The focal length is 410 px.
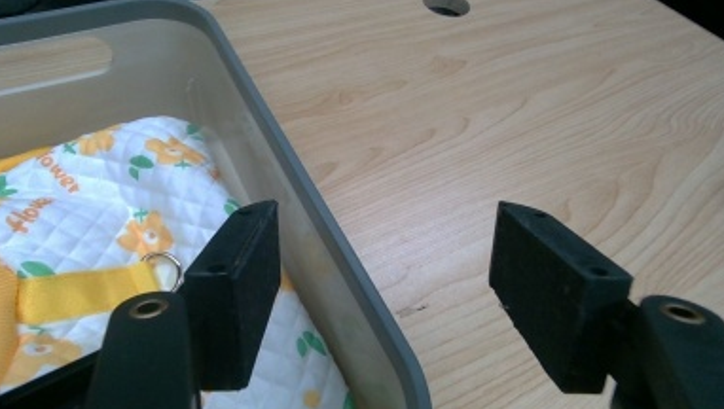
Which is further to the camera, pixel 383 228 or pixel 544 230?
pixel 383 228

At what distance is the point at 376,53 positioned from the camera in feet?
1.19

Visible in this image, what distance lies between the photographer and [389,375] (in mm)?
134

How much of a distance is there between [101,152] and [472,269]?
21.7 centimetres

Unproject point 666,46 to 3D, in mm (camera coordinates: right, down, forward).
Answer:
(309, -161, 429)

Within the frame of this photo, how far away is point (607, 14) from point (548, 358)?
49.7 cm

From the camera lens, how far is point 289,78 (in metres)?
0.33

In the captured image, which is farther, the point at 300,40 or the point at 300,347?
the point at 300,40

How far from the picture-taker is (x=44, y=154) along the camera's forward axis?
0.21 m

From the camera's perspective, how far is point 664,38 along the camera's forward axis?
1.437ft

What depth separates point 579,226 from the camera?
0.912 ft

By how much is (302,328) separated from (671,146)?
0.33 meters

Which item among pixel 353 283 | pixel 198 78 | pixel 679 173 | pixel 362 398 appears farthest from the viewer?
pixel 679 173

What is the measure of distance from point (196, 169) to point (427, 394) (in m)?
0.16

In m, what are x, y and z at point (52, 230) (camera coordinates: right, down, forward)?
(-0.139, 0.011, 0.178)

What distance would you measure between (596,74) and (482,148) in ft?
0.54

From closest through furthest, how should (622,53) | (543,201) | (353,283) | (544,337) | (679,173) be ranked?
(544,337), (353,283), (543,201), (679,173), (622,53)

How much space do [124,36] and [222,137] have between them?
7.9 cm

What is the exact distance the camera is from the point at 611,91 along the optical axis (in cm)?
37.2

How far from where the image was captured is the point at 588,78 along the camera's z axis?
38.0 centimetres

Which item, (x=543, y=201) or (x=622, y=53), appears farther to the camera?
(x=622, y=53)

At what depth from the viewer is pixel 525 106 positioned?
34.5 cm

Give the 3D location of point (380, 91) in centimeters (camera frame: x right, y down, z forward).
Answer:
(1.4, -9.1, 33.5)
